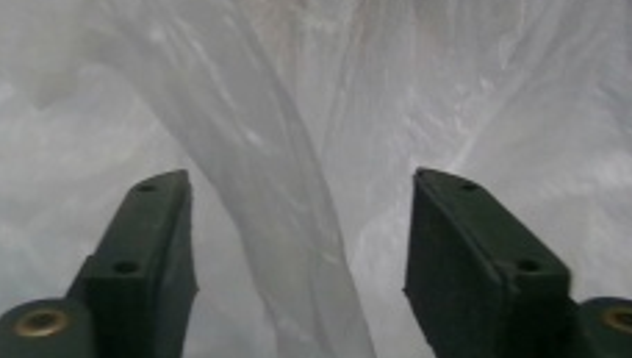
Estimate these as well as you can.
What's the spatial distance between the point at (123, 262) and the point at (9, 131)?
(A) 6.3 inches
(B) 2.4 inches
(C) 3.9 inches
C
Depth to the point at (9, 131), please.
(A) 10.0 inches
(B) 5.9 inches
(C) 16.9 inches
B
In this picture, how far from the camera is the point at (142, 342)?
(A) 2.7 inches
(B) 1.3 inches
A
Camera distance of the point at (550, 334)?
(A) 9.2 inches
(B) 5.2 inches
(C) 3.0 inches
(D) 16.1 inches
C
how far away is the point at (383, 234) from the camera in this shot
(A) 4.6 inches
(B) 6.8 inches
B
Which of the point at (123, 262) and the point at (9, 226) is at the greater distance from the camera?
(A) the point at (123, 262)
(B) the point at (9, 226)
B
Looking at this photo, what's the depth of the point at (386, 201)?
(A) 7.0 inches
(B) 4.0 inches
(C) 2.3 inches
A
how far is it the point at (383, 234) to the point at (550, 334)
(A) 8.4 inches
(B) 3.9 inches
B
